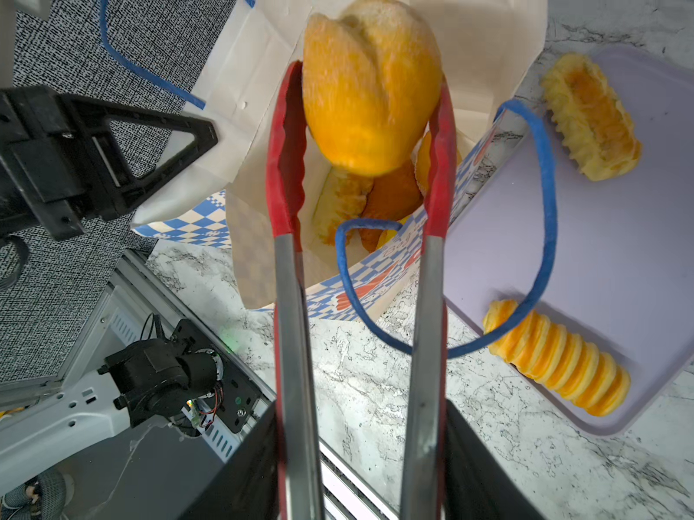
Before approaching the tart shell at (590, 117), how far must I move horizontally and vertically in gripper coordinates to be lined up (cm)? 26.3 centimeters to the right and 6.5 centimeters up.
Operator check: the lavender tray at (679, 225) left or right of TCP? Right.
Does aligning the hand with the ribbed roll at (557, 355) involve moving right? Yes.
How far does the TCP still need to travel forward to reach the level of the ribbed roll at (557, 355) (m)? 0.159 meters.
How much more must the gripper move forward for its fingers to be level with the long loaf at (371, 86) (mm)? 61 millimeters.
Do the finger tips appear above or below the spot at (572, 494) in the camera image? Above.
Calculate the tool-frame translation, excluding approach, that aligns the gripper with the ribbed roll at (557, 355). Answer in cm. 20.5 centimeters to the right and 14.0 centimeters down.
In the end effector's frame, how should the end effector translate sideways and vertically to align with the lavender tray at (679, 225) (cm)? 35.9 centimeters to the right and 3.7 centimeters down.
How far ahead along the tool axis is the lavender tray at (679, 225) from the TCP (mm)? 237 millimeters.
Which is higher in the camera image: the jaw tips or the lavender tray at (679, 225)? The lavender tray at (679, 225).
